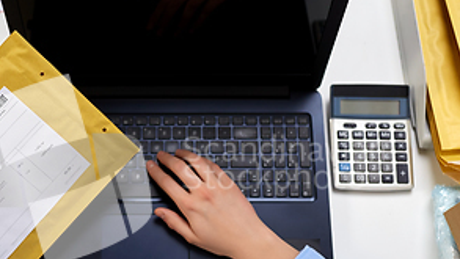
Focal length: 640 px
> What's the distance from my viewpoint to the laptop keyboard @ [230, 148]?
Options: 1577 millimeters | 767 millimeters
767 millimeters
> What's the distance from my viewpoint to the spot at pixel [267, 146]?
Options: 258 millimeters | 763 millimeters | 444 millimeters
763 millimeters
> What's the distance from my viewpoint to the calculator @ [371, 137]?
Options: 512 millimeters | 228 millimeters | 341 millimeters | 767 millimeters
767 millimeters
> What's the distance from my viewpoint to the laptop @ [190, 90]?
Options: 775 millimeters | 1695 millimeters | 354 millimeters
775 millimeters
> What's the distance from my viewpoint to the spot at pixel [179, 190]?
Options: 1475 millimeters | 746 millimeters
746 millimeters
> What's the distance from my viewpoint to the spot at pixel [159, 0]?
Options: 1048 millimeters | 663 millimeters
663 millimeters
